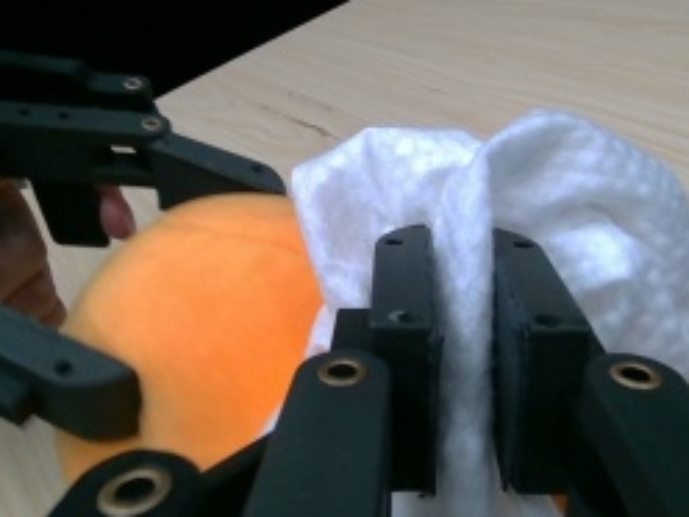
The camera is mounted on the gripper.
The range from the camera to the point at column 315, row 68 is 50.7 cm.
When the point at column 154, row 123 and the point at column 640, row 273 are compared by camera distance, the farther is the point at column 154, row 123.
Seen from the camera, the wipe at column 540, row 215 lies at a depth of 10.3 cm.
